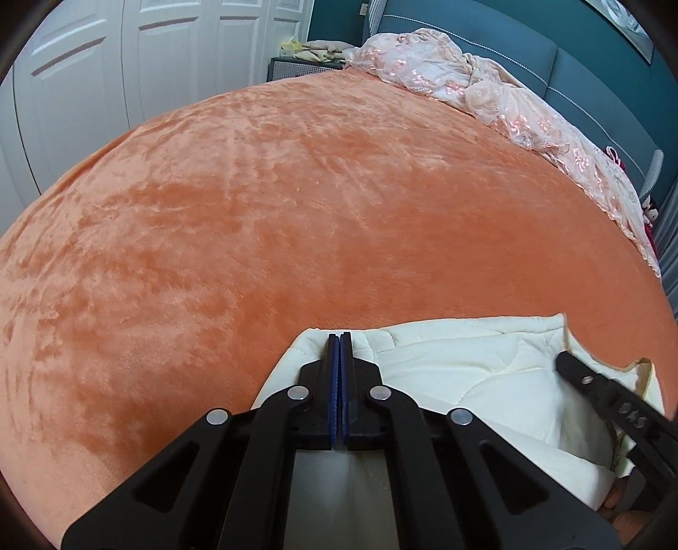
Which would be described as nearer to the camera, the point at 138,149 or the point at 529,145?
the point at 138,149

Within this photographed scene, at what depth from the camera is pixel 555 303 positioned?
0.163 metres

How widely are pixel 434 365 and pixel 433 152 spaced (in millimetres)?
282

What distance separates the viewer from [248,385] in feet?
0.306

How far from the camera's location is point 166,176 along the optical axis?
0.531 ft

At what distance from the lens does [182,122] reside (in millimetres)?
229

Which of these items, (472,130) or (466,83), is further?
(466,83)

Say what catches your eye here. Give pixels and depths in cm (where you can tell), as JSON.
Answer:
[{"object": "teal headboard", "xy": [529, 46]}, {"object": "pink lace cover", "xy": [487, 93]}, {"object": "orange velvet bedspread", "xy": [296, 211], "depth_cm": 16.3}, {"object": "cream quilted jacket", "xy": [466, 372], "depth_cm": 11.5}, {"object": "small bedside stand", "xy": [293, 68], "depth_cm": 100.1}]

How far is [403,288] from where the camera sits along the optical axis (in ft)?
0.462

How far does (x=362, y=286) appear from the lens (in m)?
0.136

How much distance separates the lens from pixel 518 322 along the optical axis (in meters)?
0.143

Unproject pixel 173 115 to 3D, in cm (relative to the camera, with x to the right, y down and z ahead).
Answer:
(-21.6, -20.9, 24.3)

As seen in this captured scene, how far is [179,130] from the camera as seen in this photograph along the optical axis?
21.5cm

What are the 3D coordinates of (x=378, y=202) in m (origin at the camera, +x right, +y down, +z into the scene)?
(0.029, -0.055, 0.189)

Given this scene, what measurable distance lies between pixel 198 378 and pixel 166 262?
6.7 cm

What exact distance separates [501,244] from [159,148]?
32.8 cm

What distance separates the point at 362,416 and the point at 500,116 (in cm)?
91.2

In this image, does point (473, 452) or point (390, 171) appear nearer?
point (473, 452)
